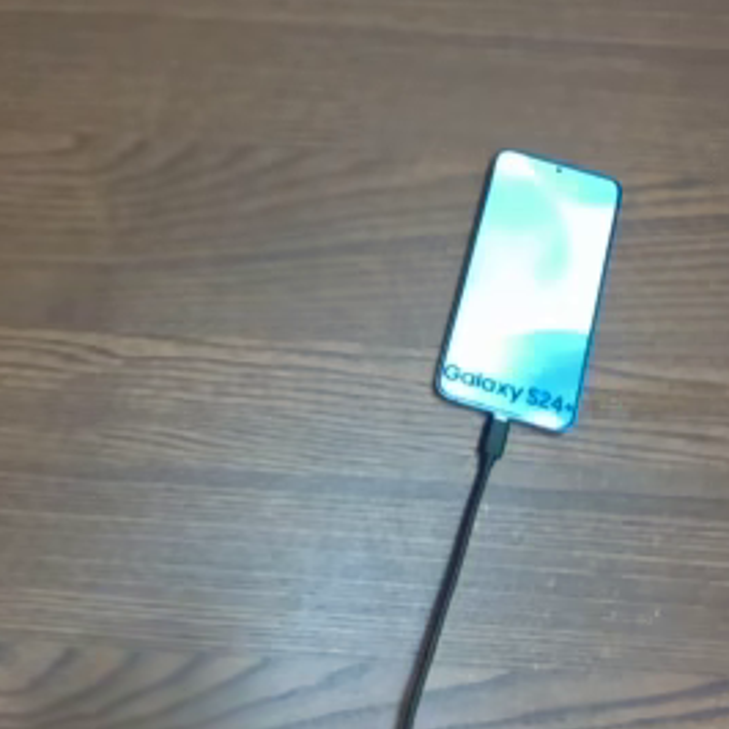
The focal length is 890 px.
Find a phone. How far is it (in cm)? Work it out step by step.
Pixel: (511, 368)
Edge pixels: (465, 272), (595, 306)
Span in pixels = sqrt((595 - 465)^2 + (306 - 272)^2) = 134 px
True span ≈ 7.3 cm
Depth = focal length * true span / span in pixels = 890 * 7.3 / 134 = 48.5 cm
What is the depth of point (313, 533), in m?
0.450
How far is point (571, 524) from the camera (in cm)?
45.7
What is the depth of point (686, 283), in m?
0.503
